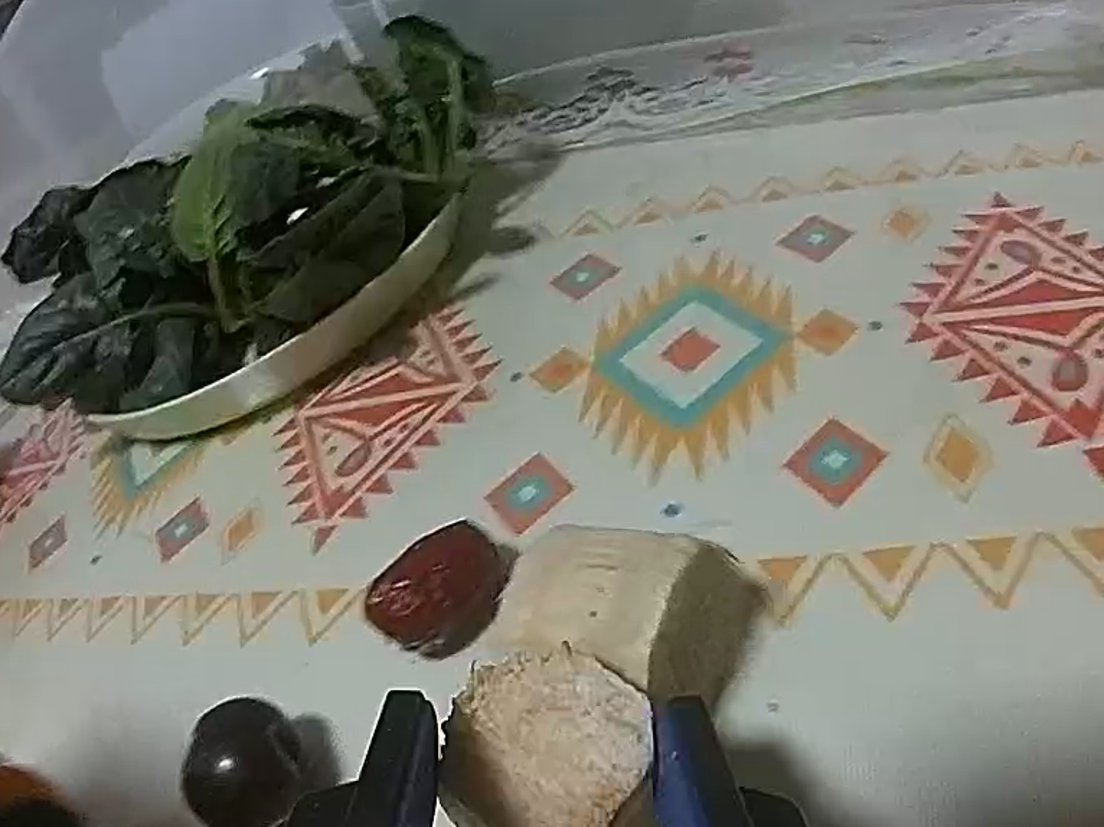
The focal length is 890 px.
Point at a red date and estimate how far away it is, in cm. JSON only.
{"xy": [437, 587], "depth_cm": 17.7}
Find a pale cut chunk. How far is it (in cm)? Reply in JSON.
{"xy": [545, 774], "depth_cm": 11.5}
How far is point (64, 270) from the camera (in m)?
0.323
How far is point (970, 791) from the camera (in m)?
0.124
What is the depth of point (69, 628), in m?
0.239
